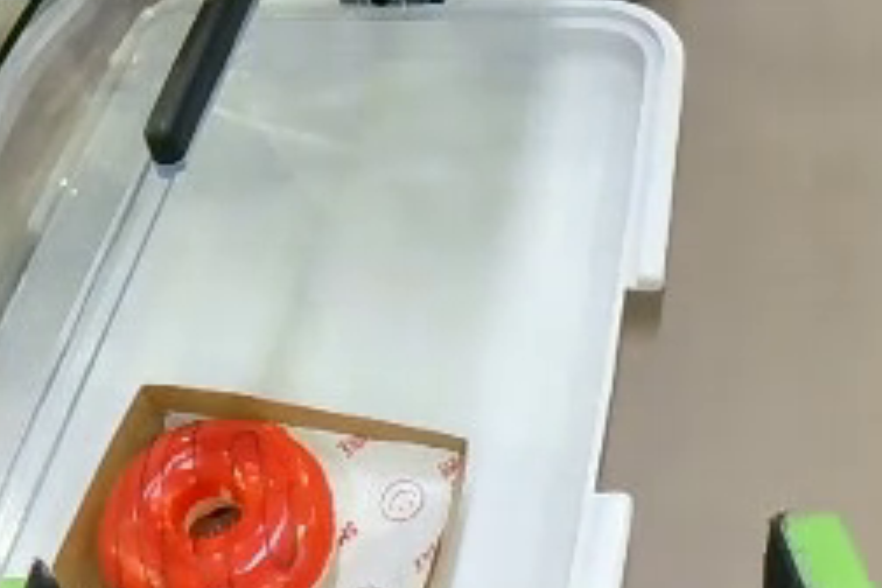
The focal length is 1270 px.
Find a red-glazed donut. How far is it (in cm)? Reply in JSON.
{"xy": [204, 575], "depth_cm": 45.4}
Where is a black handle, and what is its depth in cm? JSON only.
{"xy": [204, 57], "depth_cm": 39.8}
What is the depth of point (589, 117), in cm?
61.0
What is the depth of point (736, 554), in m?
0.454
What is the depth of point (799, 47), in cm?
62.1
